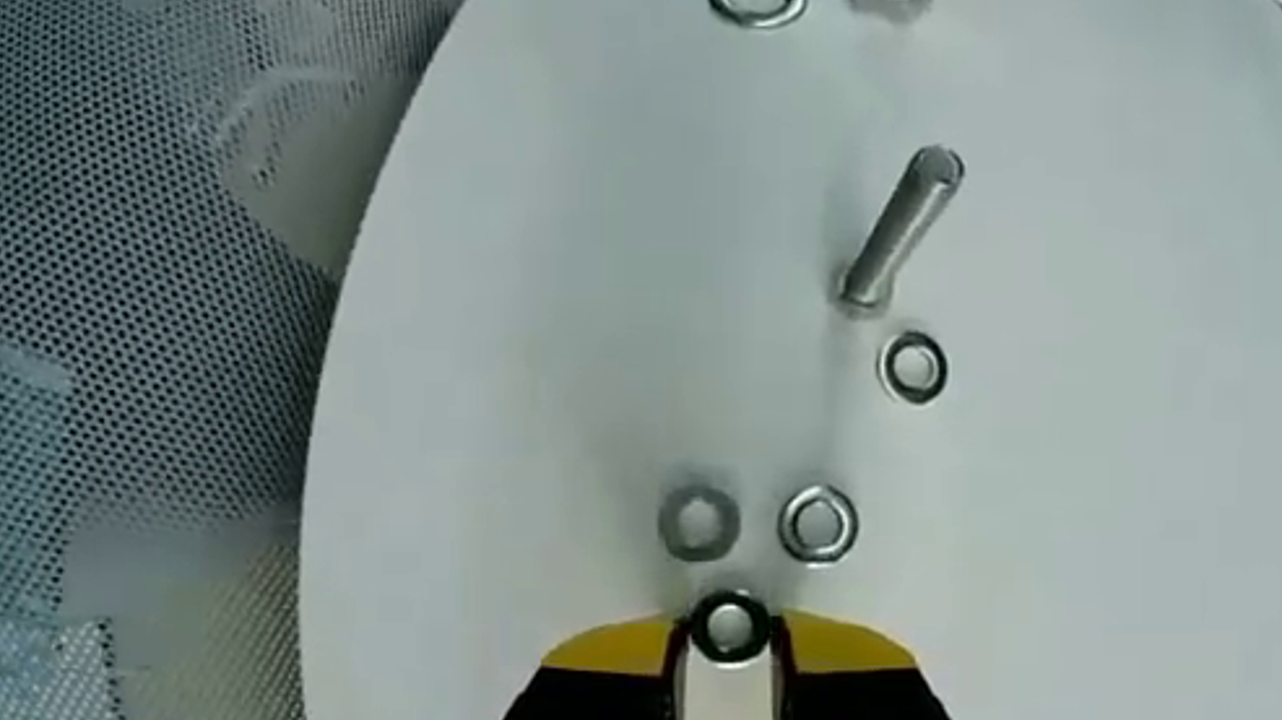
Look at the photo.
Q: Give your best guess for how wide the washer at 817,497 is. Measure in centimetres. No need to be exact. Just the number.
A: 2
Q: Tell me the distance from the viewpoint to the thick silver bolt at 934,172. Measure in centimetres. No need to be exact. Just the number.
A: 8
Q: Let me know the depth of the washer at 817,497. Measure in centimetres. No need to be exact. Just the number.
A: 13
